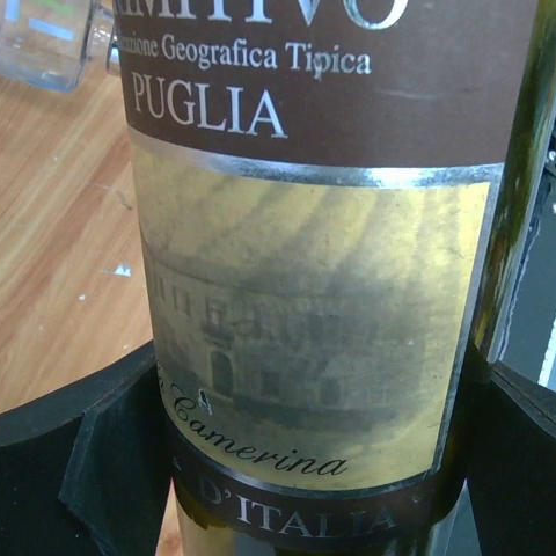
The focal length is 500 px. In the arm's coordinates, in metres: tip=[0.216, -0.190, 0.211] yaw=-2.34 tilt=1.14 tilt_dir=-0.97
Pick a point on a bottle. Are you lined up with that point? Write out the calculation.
Bottle: pixel (321, 115)
Spot straight below the gripper: (322, 345)
Offset right in the image ≈ -0.037 m
Offset up in the image ≈ 0.018 m
Image right, in the arm's axes = (cos(yaw), sin(yaw)) = (cos(-2.34), sin(-2.34)) = (-0.696, -0.718)
Image up, in the arm's axes = (-sin(yaw), cos(yaw)) = (0.718, -0.696)
Move = offset right · image right + offset up · image up = -0.037 · (-0.696, -0.718) + 0.018 · (0.718, -0.696) = (0.039, 0.014) m
New position = tip + move = (0.216, -0.190) + (0.039, 0.014) = (0.255, -0.176) m
Distance to move = √(0.039² + 0.014²) = 0.041 m
Lined up (within 0.02 m)? 0.041 ≥ 0.02, so no
